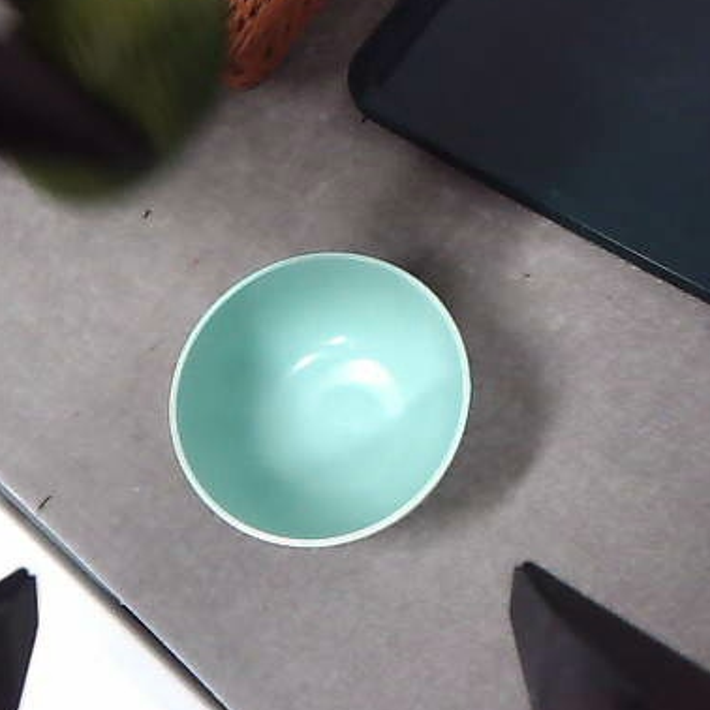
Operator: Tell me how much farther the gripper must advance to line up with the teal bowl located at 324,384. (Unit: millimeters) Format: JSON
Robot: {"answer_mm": 251}
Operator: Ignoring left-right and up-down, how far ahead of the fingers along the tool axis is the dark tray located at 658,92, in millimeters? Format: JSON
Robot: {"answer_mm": 298}
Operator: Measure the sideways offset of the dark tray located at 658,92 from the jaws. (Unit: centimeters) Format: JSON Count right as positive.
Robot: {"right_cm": 17.1}
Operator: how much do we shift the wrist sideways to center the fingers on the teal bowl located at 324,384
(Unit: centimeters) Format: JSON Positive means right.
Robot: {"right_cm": 2.2}
